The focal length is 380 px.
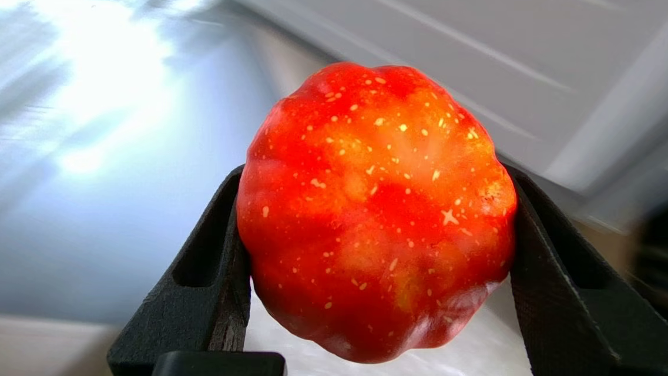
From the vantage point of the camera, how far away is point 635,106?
180mm

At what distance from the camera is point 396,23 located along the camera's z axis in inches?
9.99

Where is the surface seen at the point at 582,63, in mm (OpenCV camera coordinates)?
(122, -62, 181)

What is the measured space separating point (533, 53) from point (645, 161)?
0.287 feet

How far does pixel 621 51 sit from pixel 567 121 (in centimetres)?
5.7

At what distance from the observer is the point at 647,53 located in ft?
0.514

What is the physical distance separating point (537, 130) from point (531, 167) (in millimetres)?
41

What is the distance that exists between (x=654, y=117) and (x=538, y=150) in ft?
0.243

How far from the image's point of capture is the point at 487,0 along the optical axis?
19.1 cm

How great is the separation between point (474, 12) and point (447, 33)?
2.7 cm

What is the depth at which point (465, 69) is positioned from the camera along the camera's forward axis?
241 mm

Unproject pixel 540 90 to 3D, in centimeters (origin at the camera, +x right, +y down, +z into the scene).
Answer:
(11.8, -5.6, 21.2)

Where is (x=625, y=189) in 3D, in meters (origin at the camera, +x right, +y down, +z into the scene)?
(0.181, 0.001, 0.227)

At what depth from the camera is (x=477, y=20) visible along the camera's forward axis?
0.205m

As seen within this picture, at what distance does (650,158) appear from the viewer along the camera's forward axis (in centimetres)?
19.9

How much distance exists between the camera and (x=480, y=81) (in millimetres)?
240

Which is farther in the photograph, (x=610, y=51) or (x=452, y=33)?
(x=452, y=33)

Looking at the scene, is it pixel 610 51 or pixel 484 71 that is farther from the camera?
pixel 484 71

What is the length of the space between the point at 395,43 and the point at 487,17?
0.083 meters

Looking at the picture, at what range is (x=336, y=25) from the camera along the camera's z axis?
308 mm
